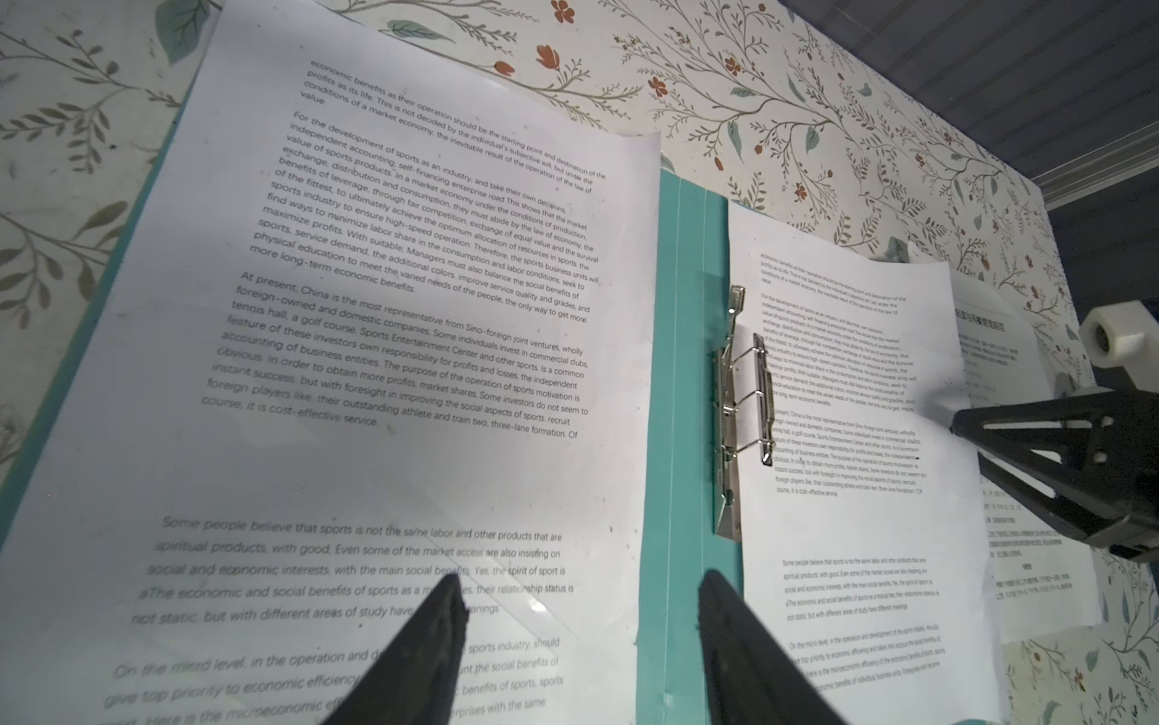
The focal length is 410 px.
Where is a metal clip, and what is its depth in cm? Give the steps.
Position in the image: (726, 487)
Opposite edges: (715, 413), (773, 413)
Apparent size = 773 - 715 = 58 px
Physical size ~ 3.0 cm
Distance = focal length * physical size / apparent size = 410 * 3.0 / 58 = 21.2 cm
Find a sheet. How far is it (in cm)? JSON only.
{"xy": [356, 409], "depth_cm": 15.8}
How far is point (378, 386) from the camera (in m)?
0.163
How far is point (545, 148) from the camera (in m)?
0.223
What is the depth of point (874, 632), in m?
0.243
